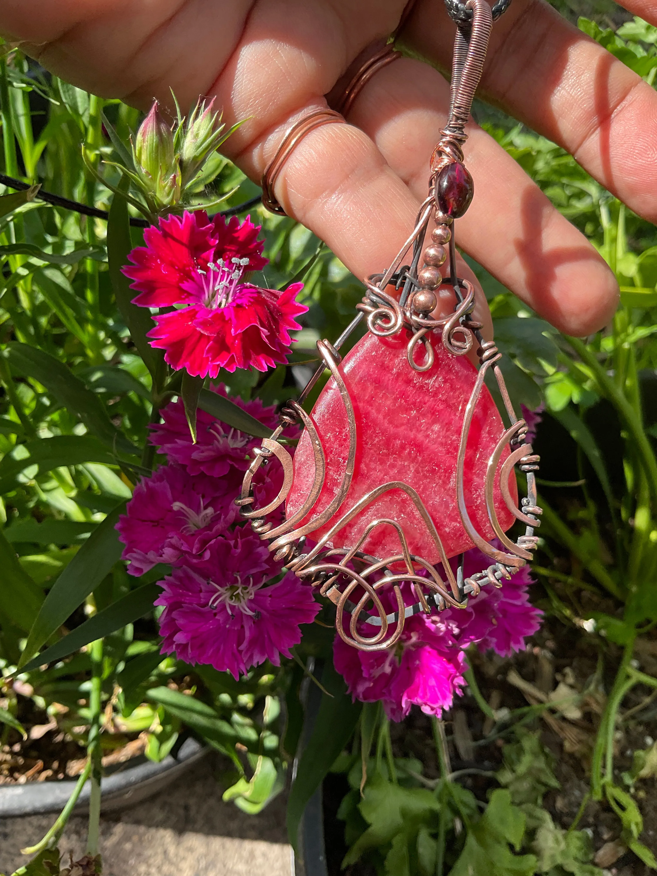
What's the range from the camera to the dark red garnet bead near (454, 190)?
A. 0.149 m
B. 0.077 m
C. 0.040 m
A
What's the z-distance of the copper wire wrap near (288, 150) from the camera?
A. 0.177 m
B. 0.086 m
A
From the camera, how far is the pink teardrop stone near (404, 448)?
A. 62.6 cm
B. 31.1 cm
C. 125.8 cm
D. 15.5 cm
D
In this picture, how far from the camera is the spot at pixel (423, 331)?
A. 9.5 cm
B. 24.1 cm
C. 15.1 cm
C
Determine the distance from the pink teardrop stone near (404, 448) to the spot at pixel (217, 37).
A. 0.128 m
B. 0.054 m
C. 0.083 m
C
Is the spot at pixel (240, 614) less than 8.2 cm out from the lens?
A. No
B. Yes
A
